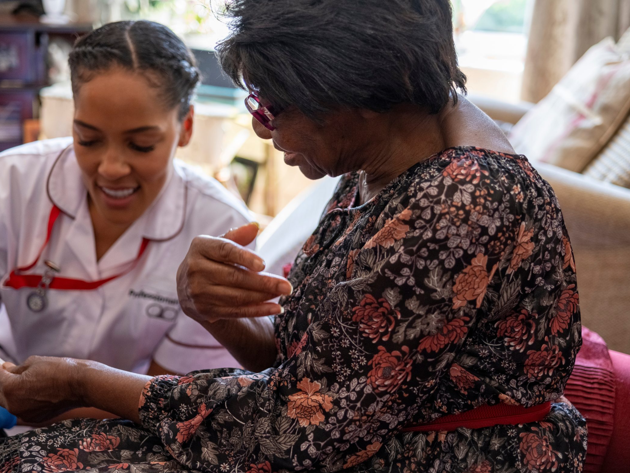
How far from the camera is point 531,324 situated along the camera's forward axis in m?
0.86

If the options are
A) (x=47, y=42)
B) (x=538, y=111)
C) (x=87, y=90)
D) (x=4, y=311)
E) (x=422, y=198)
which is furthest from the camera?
(x=47, y=42)

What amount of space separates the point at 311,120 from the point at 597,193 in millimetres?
1165

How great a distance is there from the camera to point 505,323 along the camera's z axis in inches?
34.0

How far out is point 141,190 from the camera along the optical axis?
1377 mm

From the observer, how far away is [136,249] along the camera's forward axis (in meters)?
1.38

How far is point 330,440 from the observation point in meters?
0.82

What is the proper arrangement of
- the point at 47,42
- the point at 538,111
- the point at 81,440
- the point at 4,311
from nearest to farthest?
the point at 81,440 < the point at 4,311 < the point at 538,111 < the point at 47,42

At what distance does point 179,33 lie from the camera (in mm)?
3501

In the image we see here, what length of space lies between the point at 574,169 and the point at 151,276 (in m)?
1.37

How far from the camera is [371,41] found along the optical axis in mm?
810

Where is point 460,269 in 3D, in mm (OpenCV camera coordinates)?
(158, 36, 784)

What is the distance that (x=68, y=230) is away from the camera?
137 cm

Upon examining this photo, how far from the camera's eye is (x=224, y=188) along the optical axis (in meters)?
1.50

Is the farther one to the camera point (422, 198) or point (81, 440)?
point (81, 440)

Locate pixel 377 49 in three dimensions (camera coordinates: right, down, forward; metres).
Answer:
(0.07, -0.21, 0.81)

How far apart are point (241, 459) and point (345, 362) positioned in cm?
19

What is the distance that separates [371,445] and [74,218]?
789mm

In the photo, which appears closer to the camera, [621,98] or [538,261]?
[538,261]

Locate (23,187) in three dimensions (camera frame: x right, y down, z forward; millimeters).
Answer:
(-565, -94, 1363)

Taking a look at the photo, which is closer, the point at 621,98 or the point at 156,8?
the point at 621,98

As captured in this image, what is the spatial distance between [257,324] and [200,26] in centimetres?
258

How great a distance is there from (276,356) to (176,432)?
0.28m
